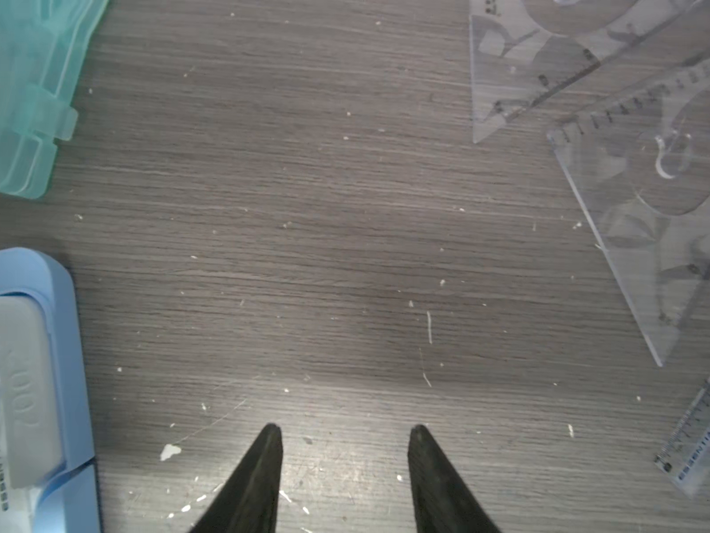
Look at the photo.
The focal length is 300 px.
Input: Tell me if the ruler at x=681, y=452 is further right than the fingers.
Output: Yes.
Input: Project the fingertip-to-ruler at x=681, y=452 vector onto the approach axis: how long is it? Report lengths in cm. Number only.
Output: 4.1
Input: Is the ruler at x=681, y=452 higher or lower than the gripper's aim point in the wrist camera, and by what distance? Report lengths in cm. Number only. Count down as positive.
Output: +6.6
